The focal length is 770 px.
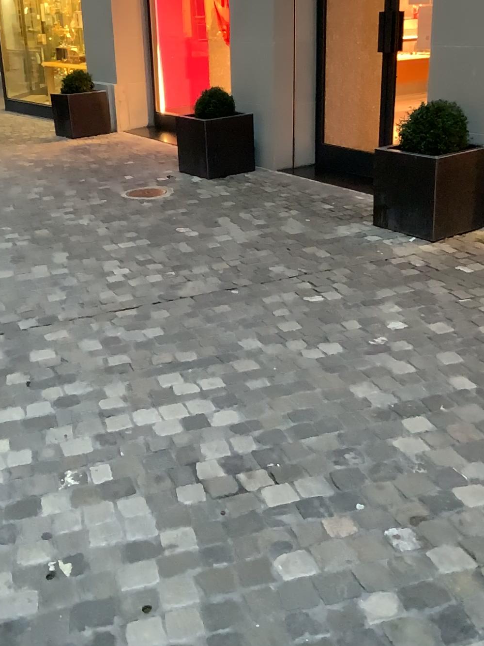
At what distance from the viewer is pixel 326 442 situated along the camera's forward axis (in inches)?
99.9

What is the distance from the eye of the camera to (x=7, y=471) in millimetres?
2429

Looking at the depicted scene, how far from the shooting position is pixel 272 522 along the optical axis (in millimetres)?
2153

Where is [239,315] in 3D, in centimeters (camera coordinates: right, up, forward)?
(-1, 4, 361)

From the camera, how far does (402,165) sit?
465cm

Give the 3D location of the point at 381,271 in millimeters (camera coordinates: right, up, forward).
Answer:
(742, 275, 4119)

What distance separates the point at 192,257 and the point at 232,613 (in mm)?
2835

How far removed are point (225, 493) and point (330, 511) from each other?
0.31 m

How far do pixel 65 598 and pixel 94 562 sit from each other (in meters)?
0.14

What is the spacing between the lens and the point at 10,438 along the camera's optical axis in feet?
8.57

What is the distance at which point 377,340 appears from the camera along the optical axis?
3282 millimetres

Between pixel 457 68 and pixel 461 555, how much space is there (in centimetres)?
360

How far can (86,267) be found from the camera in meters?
4.34

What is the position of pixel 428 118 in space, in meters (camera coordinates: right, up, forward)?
(1.14, 1.25, 4.66)

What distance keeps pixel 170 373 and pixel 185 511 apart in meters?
0.91

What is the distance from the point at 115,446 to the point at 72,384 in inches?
20.6

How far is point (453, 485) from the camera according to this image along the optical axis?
89.8 inches

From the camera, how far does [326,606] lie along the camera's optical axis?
1.86m
